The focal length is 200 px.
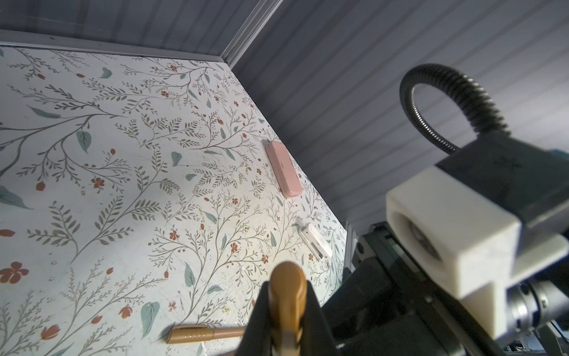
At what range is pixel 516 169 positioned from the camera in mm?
51

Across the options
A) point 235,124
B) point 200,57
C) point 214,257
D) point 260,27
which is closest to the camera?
point 214,257

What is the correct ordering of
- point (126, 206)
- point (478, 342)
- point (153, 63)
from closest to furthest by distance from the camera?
1. point (478, 342)
2. point (126, 206)
3. point (153, 63)

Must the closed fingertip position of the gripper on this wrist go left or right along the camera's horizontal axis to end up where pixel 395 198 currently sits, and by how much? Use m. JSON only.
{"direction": "right", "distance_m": 0.039}

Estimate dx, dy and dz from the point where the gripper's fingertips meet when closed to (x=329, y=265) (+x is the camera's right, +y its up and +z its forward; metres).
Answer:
(0.129, -0.183, 0.470)

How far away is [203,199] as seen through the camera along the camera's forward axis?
359 millimetres

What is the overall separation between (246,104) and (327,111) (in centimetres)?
26.4

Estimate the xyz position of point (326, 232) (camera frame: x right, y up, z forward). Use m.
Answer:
(0.133, -0.162, 0.632)

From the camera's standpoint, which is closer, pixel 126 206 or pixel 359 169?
pixel 126 206

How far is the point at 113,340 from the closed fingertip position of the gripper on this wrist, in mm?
234

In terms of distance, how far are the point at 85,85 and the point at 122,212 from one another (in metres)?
0.19

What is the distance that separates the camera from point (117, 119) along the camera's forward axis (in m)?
0.31

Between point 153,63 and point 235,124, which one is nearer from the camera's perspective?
point 153,63

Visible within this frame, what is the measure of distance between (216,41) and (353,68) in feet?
1.38

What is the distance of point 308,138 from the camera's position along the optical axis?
720 mm

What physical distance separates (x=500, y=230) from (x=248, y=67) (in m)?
0.77

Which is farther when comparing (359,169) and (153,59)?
(359,169)

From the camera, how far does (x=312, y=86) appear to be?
649 millimetres

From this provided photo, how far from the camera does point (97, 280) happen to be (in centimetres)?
21.7

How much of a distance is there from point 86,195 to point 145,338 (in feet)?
0.56

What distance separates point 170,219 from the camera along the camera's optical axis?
30.2 cm

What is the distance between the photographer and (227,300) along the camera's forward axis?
31.1 cm

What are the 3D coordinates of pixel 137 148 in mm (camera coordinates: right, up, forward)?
(-230, 44, 313)

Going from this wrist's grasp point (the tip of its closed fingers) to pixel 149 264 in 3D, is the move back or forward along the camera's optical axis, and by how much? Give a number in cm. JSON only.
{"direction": "forward", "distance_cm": 16.2}

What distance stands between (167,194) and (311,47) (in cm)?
56.1

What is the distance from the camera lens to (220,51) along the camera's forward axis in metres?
0.66

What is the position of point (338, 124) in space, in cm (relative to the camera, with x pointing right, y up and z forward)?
(18.2, 16.8, 66.6)
